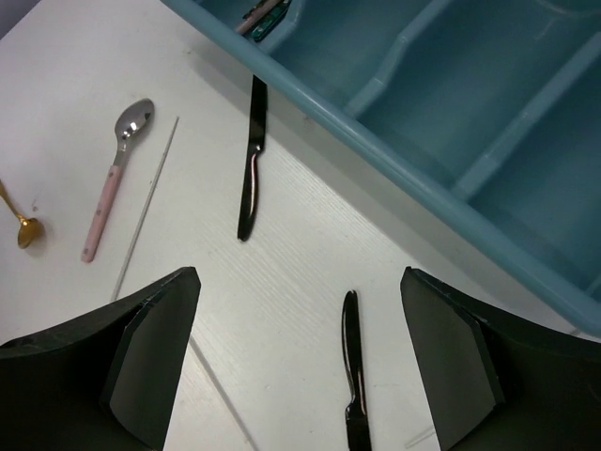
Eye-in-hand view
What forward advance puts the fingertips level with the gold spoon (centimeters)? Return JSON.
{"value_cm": 19.5}
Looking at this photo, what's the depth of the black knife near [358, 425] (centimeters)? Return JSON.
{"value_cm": 31.4}
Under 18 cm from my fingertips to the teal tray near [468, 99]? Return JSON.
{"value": false}
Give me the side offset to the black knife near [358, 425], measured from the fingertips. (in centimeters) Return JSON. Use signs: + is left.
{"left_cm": -5.2}
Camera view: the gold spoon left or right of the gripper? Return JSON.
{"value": "left"}
